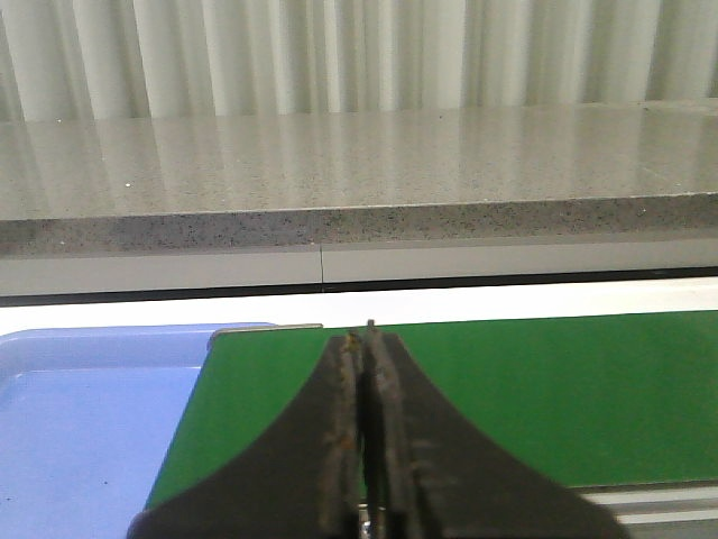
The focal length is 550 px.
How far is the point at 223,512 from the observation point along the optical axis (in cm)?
6.0

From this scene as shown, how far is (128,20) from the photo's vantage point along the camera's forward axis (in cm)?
100.9

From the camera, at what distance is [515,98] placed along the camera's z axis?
1075mm

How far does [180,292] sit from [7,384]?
18.0 centimetres

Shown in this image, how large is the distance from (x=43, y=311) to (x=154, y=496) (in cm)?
38.1

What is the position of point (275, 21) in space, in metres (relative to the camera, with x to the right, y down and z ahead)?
(-0.152, -0.399, 0.992)

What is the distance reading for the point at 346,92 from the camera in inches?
41.66

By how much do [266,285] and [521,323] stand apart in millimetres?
296

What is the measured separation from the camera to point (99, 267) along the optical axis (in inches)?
22.46

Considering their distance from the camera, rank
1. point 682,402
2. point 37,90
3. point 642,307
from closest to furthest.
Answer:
point 682,402 < point 642,307 < point 37,90

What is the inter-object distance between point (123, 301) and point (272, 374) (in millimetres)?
312

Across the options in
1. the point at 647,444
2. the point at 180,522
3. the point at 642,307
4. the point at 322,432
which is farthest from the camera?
the point at 642,307

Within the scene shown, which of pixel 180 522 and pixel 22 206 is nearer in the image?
pixel 180 522

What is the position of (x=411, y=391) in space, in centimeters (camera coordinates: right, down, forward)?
(0.9, 2.4, 9.2)

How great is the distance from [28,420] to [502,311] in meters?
0.41

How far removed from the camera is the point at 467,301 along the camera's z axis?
556 mm

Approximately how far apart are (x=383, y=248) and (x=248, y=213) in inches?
5.58

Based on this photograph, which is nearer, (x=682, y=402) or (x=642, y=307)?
(x=682, y=402)

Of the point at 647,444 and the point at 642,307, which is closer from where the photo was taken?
the point at 647,444

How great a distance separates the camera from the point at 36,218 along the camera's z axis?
543 mm

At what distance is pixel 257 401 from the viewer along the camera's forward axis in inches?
12.57

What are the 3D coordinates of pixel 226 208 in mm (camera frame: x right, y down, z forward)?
(-135, -37, 556)

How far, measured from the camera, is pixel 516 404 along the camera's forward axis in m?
0.31
